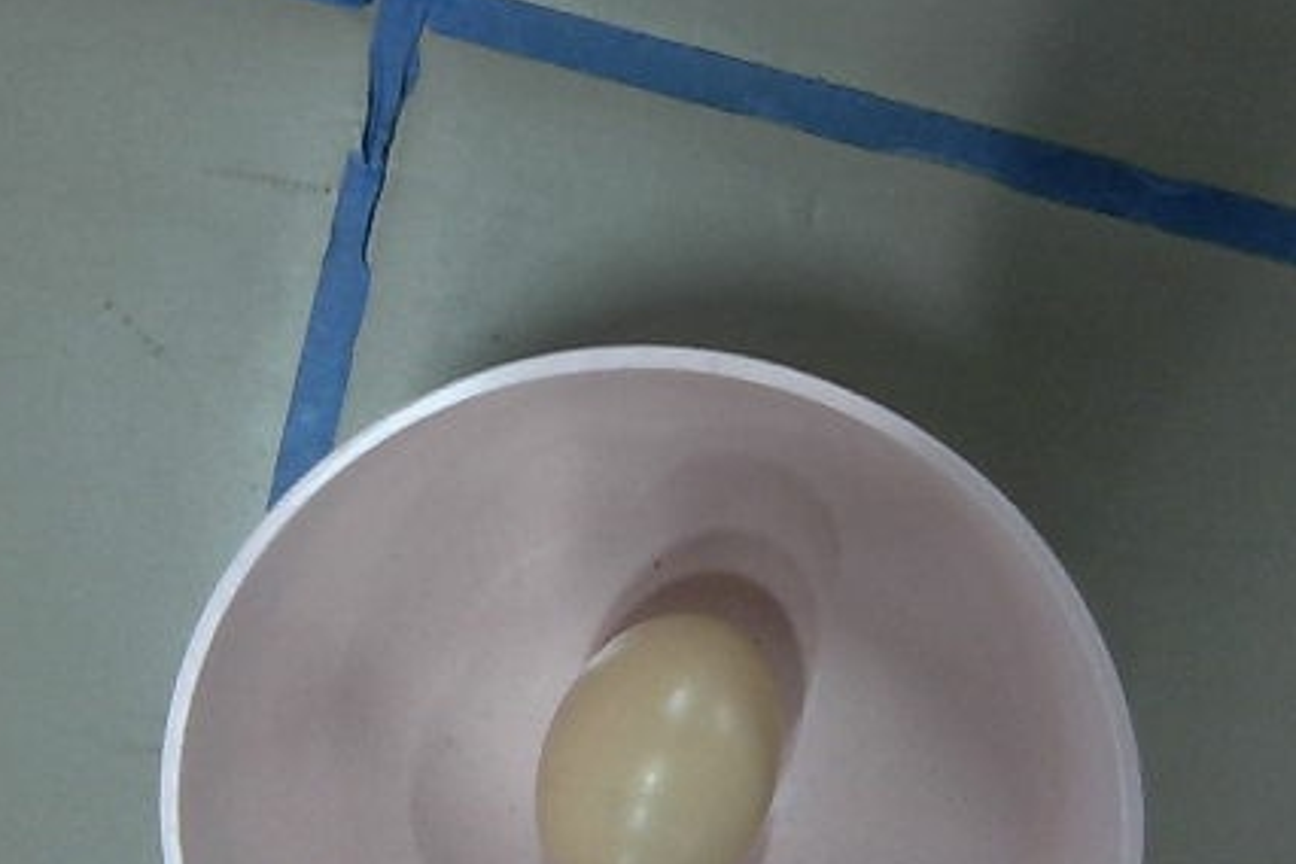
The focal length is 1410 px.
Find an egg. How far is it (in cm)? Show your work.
Location: (661, 743)
Endpoints: (544, 739), (772, 796)
Size in the image = sqrt((772 - 544)^2 + (796 - 739)^2) = 235 px
Real size ≈ 4.2 cm
Depth = focal length * real size / size in the image = 1410 * 4.2 / 235 = 25.2 cm
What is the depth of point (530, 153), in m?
0.268
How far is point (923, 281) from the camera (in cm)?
26.9
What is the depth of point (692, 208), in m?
0.269
